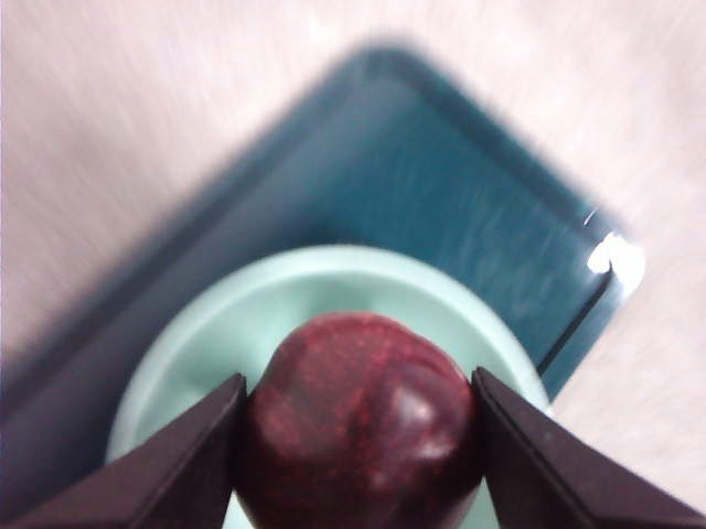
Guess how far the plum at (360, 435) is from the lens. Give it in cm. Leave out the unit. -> 9.0
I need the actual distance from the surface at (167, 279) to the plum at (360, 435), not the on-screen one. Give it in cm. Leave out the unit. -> 13.7
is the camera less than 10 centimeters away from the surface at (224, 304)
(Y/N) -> N
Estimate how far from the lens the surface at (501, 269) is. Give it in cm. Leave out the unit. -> 22.1
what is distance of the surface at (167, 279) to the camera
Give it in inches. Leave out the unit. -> 7.9
